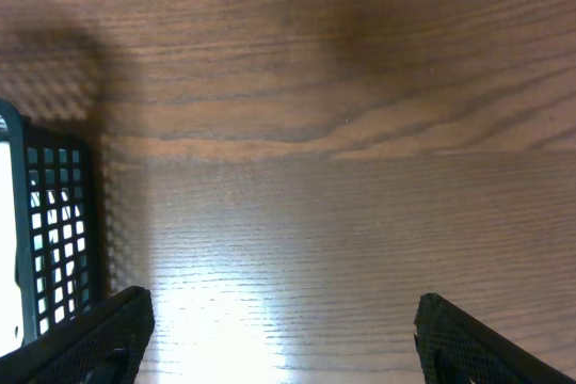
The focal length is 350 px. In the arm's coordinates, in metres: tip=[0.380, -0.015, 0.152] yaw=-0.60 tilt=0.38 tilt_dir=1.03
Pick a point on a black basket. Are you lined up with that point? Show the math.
Black basket: pixel (58, 262)
Going straight down, the gripper lands at: (287, 228)
Offset right in the picture ≈ -0.139 m
Offset up in the picture ≈ -0.016 m
Picture right, in the arm's axes = (cos(yaw), sin(yaw)) = (cos(-0.60), sin(-0.60)) = (0.825, -0.565)
Picture up, in the arm's axes = (-sin(yaw), cos(yaw)) = (0.565, 0.825)
Move = offset right * picture right + offset up * picture up = -0.139 * (0.825, -0.565) + (-0.016) * (0.565, 0.825) = (-0.124, 0.065) m
Target = tip + move = (0.380, -0.015) + (-0.124, 0.065) = (0.256, 0.050) m
Distance to move = sqrt((-0.124)^2 + 0.065^2) = 0.140 m
Lined up (within 0.02 m)? 0.140 >= 0.02, so no
